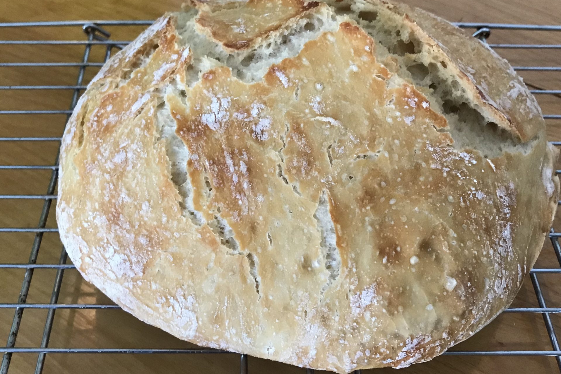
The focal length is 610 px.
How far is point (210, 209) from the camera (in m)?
0.27
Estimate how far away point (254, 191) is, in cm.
26.5
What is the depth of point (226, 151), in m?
0.27
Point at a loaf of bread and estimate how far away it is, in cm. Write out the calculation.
Location: (308, 178)
Edges: (61, 166), (555, 193)
Size in the image = sqrt((555 - 61)^2 + (193 - 166)^2) = 495 px
True size: about 21.7 cm
Distance from the camera = focal length * true size / size in the image = 610 * 21.7 / 495 = 26.7 cm
